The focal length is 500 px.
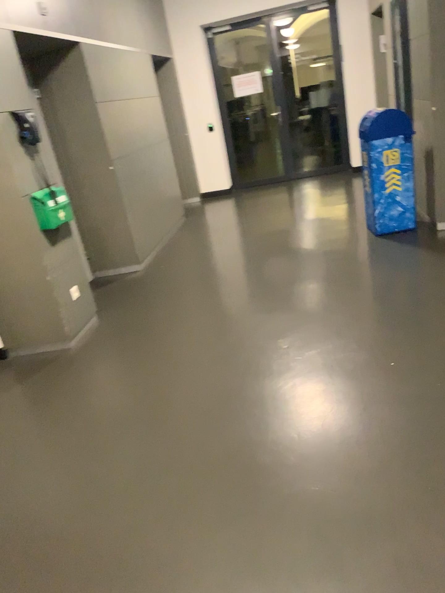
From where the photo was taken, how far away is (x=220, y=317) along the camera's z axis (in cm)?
349

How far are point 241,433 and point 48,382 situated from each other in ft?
4.76

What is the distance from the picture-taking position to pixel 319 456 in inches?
79.3

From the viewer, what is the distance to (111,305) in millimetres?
4188

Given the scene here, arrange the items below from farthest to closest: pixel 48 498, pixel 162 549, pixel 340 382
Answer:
1. pixel 340 382
2. pixel 48 498
3. pixel 162 549

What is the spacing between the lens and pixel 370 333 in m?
2.86

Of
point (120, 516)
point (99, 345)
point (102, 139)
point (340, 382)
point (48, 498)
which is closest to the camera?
point (120, 516)

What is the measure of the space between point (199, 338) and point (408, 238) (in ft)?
7.13

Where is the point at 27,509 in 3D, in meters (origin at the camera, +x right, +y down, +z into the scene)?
(-0.81, 0.92, 2.06)

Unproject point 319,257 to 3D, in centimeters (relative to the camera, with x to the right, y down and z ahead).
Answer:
(84, -28, 425)

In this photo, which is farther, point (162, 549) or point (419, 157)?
point (419, 157)

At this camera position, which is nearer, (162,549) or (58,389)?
(162,549)

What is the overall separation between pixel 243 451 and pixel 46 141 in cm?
348

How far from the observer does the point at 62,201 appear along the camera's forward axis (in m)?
3.42

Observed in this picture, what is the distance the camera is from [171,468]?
2127 millimetres

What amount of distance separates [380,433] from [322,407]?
31cm

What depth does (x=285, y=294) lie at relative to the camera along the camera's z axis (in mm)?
3641

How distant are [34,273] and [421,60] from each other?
10.8ft

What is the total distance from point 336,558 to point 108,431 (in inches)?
51.4

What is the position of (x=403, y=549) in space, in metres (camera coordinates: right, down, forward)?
(0.57, 0.82, 1.56)

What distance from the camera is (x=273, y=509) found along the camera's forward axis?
5.91ft

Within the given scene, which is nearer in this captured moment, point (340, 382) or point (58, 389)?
point (340, 382)

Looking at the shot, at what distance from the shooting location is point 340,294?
3.45 m
